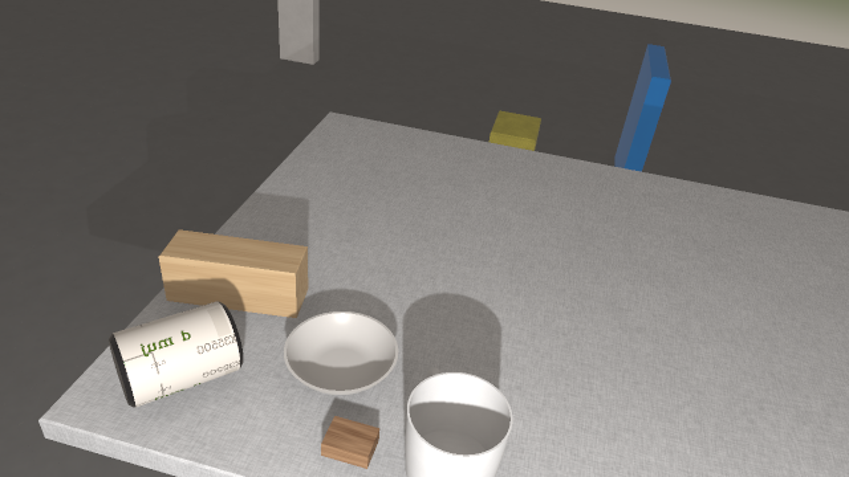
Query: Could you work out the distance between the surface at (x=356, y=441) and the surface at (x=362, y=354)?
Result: 5.0 inches.
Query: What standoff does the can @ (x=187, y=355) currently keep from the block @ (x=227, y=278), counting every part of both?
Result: 1.9 inches.
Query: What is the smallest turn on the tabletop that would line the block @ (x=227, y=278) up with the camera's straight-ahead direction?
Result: 88 degrees.
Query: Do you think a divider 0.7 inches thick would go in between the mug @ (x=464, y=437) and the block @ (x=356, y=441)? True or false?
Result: True.
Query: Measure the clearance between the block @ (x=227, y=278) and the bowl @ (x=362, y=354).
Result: 1.3 inches.
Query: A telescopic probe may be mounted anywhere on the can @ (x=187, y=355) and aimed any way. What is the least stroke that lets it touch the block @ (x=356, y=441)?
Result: 4.4 inches.
